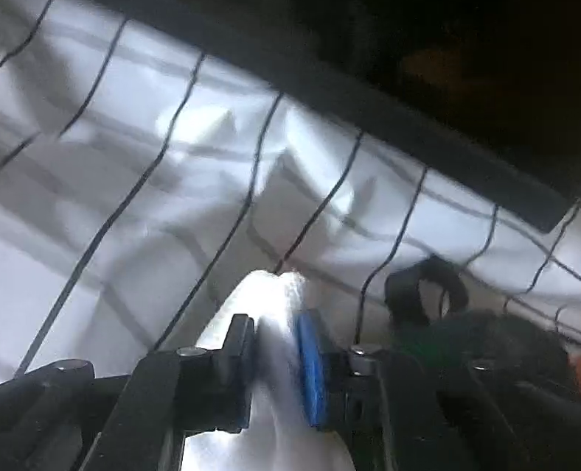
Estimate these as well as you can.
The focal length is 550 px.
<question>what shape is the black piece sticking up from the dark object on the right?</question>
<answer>a curved loop</answer>
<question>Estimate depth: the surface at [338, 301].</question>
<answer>Somewhere near 26.1 centimetres.</answer>
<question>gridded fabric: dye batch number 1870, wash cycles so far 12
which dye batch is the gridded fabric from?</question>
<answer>batch 1870</answer>
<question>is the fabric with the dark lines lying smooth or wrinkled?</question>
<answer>It's wrinkled, with visible creases and folds.</answer>
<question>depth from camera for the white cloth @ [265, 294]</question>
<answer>Depth: 14.7 centimetres.</answer>
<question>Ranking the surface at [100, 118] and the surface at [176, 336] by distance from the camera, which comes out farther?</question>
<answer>The surface at [100, 118] is the more distant one.</answer>
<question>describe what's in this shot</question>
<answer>A close, slightly blurry view of dark gripper fingers with a bit of blue around a piece of white material, in front of wrinkled white fabric with dark grid lines, with a dark bar across the top and a dark object with a loop on the right.</answer>
